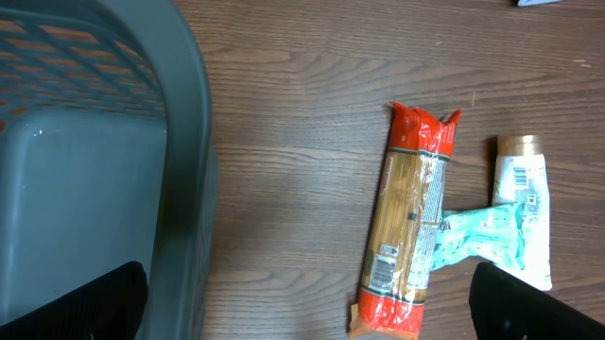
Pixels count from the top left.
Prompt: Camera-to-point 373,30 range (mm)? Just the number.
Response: 407

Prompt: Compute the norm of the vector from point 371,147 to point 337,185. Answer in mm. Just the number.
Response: 68

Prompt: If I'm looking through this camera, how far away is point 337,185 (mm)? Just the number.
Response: 405

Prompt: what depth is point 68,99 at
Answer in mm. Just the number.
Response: 300

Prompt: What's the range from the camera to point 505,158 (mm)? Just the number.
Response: 390

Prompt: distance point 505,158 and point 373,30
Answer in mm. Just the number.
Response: 238

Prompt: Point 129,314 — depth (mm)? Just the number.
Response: 88

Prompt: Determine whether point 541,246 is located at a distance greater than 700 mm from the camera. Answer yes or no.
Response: no

